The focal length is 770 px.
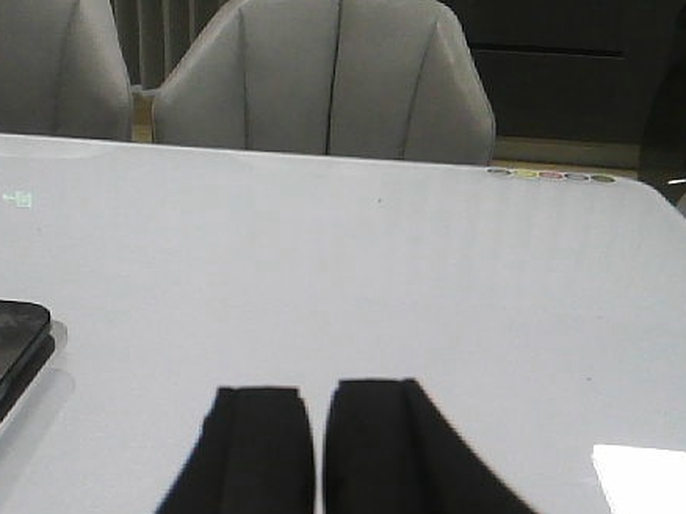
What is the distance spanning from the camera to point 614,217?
30.01 inches

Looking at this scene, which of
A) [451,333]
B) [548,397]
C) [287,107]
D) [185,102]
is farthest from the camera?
[287,107]

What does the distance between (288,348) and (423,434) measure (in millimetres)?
406

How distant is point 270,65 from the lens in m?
1.14

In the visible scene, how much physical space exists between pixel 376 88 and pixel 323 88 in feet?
0.28

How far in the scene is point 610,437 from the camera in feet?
1.46

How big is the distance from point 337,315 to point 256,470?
17.85 inches

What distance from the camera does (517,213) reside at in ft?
2.48

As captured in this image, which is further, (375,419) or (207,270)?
(207,270)

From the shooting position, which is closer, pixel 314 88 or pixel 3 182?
pixel 3 182

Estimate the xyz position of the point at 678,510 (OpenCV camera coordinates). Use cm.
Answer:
(16.5, 12.4, 39.7)

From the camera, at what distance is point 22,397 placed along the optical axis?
0.40 metres

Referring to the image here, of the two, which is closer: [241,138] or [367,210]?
[367,210]

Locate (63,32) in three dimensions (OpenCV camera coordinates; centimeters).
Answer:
(-41.3, -33.2, 111.2)

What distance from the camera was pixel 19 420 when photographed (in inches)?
16.29

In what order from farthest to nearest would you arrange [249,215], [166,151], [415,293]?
[166,151] → [249,215] → [415,293]

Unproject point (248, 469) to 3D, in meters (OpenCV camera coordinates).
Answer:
(-0.012, 0.026, 0.095)

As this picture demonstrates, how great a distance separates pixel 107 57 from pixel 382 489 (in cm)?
108.8

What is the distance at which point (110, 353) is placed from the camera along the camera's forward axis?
0.48 metres

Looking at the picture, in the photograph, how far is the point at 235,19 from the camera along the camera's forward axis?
3.695 feet

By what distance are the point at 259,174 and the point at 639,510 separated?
0.52 meters

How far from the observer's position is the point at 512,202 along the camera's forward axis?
30.72 inches

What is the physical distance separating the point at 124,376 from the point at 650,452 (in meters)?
0.30
